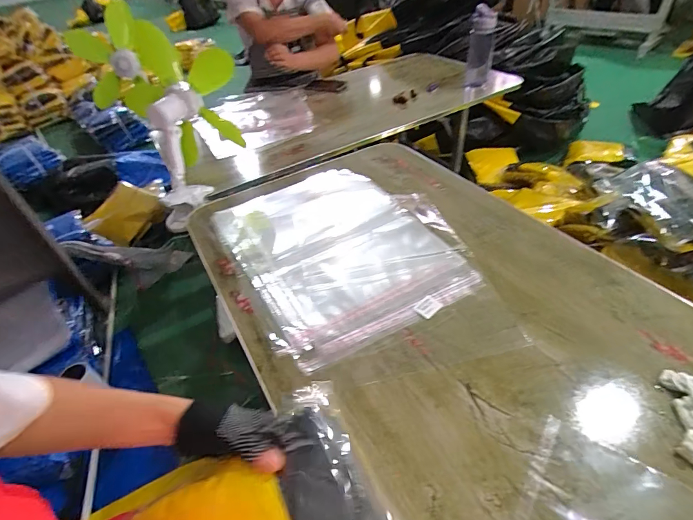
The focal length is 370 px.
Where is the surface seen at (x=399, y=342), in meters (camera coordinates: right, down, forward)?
(0.078, 0.121, 0.546)

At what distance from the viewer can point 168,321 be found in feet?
4.239

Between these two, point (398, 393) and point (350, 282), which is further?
point (350, 282)

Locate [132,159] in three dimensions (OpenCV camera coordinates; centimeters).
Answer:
(-115.4, -54.5, 200.7)

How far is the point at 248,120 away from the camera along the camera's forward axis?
1280 millimetres

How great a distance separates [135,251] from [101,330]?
276 millimetres

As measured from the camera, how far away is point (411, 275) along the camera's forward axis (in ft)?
2.130

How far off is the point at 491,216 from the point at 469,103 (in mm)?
614

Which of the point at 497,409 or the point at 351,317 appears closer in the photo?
the point at 497,409

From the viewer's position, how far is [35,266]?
115.8 centimetres

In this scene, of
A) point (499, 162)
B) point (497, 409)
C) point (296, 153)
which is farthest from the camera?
point (499, 162)

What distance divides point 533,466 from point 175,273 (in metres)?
1.311

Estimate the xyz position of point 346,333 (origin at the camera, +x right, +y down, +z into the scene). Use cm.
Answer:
(0.0, 11.2, 56.4)

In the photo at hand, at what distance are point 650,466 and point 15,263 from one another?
1.535 metres

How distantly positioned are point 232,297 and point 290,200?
305 mm

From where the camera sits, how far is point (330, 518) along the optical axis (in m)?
0.317

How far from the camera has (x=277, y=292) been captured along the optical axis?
642 millimetres

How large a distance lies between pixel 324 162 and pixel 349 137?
0.440 feet

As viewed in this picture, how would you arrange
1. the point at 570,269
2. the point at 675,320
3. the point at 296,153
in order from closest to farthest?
the point at 675,320 < the point at 570,269 < the point at 296,153

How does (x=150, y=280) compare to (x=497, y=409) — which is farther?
(x=150, y=280)

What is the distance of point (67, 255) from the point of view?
1.228 m

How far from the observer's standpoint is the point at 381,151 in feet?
3.291

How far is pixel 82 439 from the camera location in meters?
0.372
